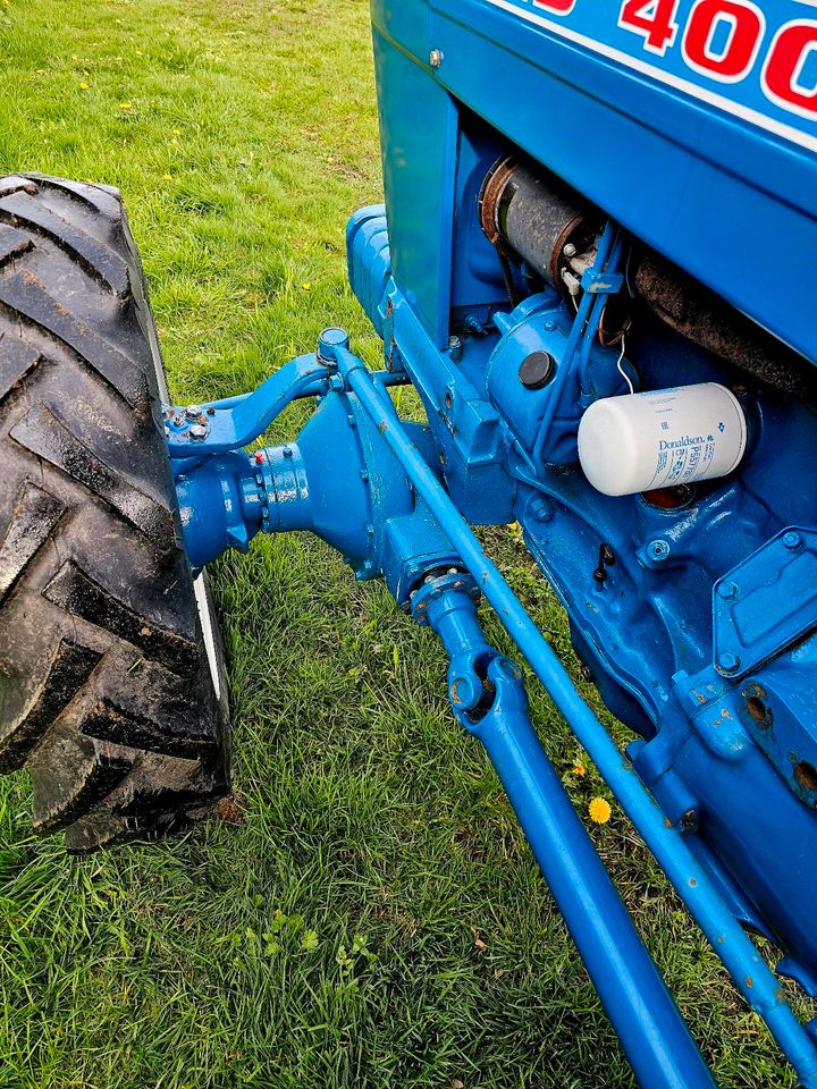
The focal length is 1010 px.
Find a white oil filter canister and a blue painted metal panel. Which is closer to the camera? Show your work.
White oil filter canister: at (662, 438), depth ≈ 89.2 cm
Blue painted metal panel: at (418, 180), depth ≈ 123.3 cm
Comparison: 89.2 < 123.3
Closer: white oil filter canister
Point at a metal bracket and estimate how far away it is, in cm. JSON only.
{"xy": [243, 410], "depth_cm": 132.9}
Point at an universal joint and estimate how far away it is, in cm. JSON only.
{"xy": [469, 651], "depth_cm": 112.8}
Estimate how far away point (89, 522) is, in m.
0.99
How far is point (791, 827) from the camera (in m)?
0.85
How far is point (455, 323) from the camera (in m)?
1.29
